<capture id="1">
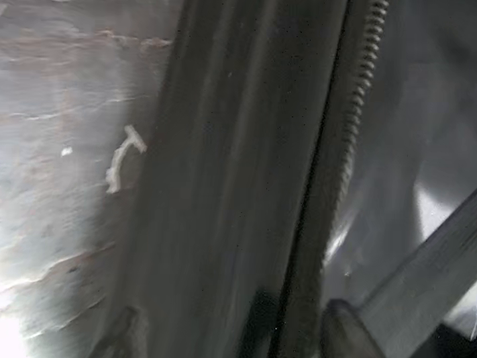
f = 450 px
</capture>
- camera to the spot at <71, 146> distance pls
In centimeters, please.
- ~16.5 cm
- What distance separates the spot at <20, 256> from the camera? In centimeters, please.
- ~16.4 cm
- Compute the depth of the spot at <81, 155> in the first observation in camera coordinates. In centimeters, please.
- ~16.8 cm
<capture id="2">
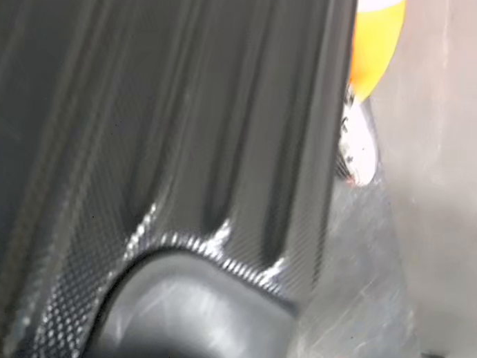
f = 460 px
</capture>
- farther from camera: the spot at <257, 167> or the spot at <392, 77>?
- The spot at <392, 77>
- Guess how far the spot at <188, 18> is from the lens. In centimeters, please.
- ~10.8 cm
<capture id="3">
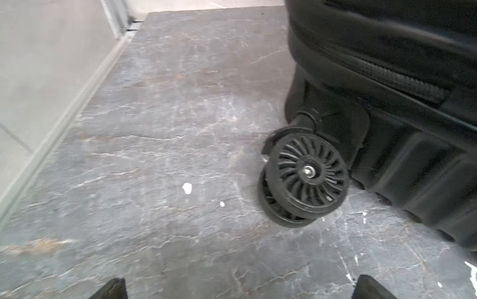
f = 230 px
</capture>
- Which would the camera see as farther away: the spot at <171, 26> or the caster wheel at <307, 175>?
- The spot at <171, 26>
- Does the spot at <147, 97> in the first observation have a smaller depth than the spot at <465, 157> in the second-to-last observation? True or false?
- True
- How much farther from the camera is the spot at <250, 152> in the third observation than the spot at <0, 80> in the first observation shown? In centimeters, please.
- 7.1 cm
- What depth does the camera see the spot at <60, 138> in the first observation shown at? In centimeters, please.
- ~16.1 cm
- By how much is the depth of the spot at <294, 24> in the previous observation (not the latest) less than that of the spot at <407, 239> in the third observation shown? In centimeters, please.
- 2.4 cm
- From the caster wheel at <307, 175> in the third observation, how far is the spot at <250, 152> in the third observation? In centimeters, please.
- ~8.4 cm
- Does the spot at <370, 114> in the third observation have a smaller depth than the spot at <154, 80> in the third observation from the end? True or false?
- True
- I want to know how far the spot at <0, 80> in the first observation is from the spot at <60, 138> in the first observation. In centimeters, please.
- ~2.8 cm
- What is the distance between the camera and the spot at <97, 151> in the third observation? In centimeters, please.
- ~22.9 cm
